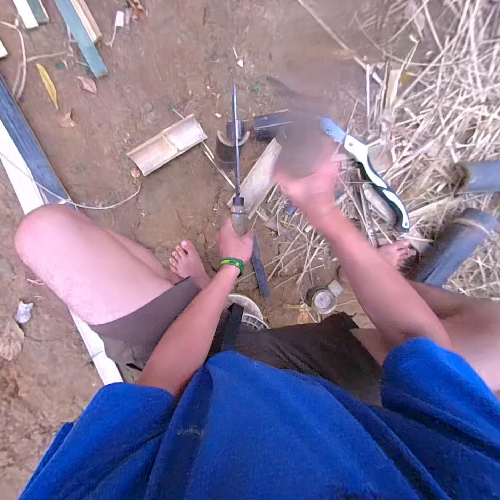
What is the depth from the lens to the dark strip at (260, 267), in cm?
80.0
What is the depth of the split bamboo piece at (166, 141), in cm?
73.1
